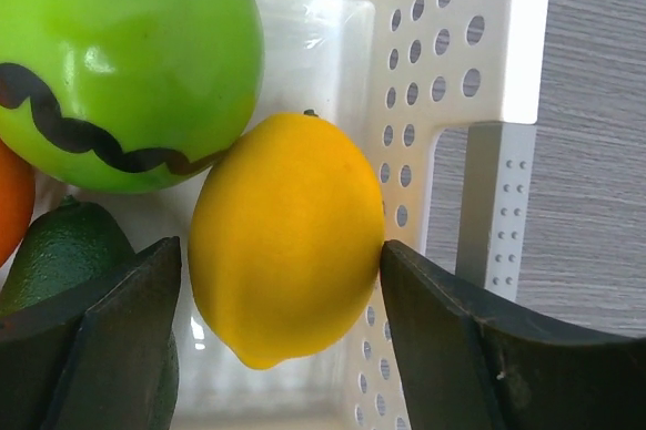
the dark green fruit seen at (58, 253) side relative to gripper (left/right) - left
